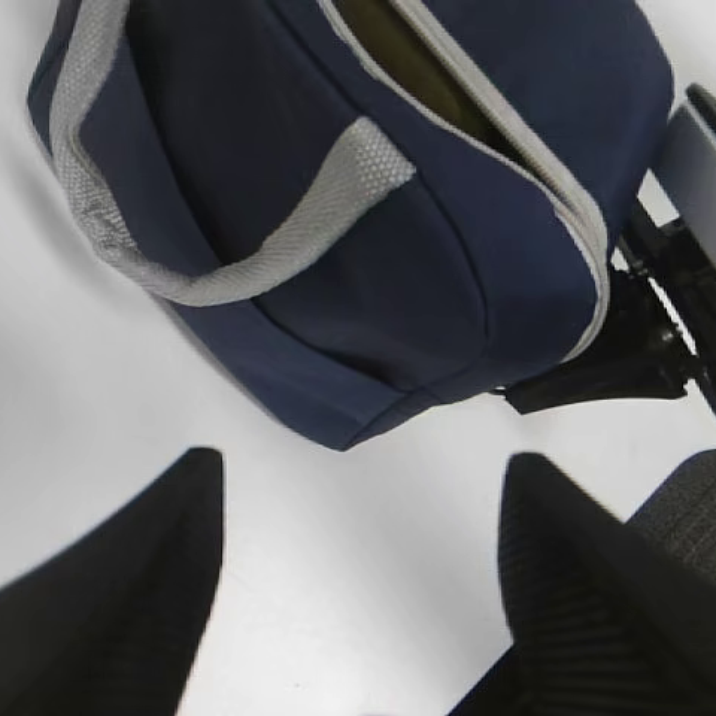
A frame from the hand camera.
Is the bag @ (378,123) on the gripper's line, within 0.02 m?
No
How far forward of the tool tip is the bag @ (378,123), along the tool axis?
About 0.088 m
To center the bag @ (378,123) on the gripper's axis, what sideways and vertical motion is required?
0.003 m to the right / 0.056 m up
